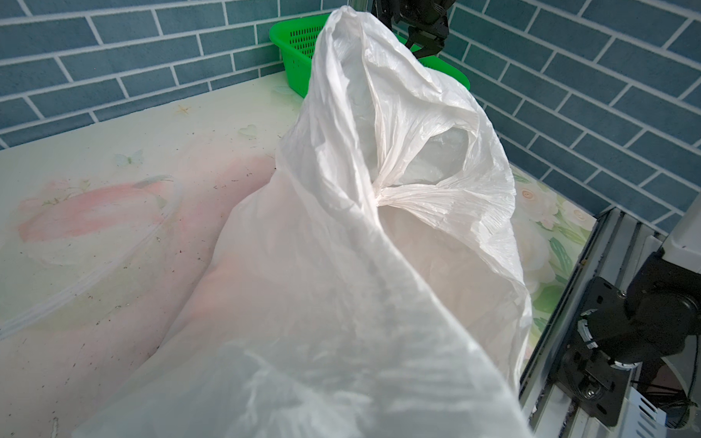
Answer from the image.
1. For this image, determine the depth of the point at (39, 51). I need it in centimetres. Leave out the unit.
37.9
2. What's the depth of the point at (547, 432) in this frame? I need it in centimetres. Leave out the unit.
28.2
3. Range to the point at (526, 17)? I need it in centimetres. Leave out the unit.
52.2
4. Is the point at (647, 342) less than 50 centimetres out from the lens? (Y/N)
Y
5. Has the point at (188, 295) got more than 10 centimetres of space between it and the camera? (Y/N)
Y
